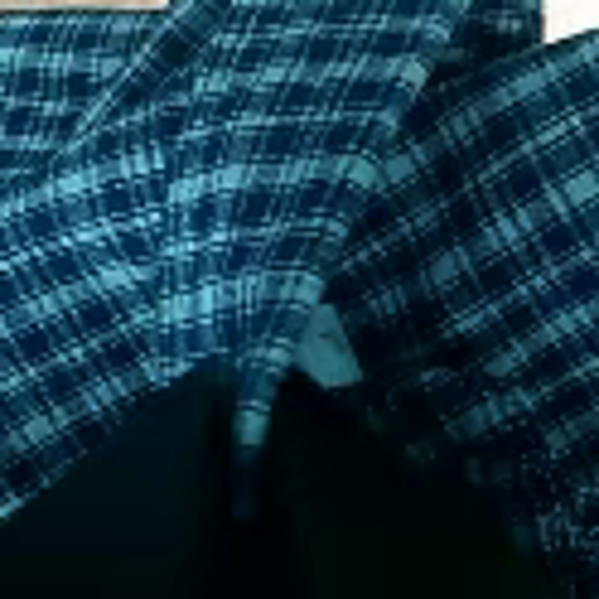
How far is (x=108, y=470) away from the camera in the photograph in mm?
119

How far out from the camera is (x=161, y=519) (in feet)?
0.368

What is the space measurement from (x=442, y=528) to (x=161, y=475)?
31 mm

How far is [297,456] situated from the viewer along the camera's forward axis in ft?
0.417

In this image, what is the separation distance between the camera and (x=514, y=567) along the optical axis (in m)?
0.102

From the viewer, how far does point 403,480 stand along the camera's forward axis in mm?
118

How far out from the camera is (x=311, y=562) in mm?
104

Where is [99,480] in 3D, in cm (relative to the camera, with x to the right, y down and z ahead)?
(-2.1, 1.9, 11.7)

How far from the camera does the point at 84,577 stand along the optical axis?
10.0 cm

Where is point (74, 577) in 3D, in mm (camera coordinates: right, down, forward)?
(-20, 25, 100)

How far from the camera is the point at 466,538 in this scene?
0.107m

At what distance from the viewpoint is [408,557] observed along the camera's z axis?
10.3 cm

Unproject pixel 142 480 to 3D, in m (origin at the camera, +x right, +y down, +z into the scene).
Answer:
(-0.017, 0.019, 0.117)
